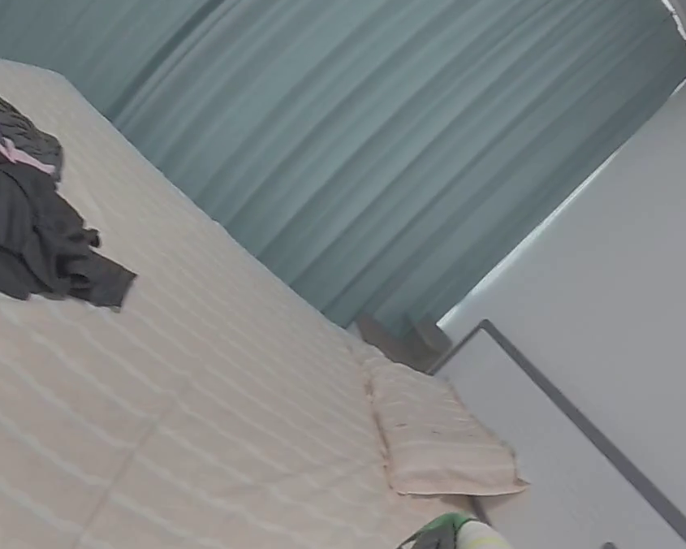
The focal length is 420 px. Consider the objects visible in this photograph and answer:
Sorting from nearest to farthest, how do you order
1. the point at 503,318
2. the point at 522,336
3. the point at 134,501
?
the point at 134,501
the point at 522,336
the point at 503,318

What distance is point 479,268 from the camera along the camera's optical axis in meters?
2.06

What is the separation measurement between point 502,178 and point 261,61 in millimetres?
1217

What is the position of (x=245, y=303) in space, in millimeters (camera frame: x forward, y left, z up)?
(1231, 281, -79)

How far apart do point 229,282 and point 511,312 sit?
114.4 cm

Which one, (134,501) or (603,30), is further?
(603,30)

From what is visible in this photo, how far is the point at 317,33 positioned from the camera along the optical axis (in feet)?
5.52

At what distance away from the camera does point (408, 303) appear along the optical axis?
82.33 inches

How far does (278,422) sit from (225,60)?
1.49m

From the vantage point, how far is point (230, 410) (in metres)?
0.75

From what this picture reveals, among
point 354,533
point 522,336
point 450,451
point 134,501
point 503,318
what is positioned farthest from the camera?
point 503,318

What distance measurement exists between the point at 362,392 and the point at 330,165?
101.6 centimetres

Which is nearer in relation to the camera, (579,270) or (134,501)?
(134,501)

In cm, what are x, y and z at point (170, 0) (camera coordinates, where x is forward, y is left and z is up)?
(159.2, 76.3, 111.9)

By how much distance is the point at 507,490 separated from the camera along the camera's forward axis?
3.329ft

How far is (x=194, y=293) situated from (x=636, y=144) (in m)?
2.16

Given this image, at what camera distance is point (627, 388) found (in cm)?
97.4

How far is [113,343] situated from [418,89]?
160.1 centimetres

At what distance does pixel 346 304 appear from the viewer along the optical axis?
6.799ft

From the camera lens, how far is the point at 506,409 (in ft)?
4.28

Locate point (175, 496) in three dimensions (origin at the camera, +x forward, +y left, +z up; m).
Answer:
(0.501, 0.229, -0.276)

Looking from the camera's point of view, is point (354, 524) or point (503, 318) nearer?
point (354, 524)

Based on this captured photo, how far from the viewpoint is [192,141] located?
1.77 metres
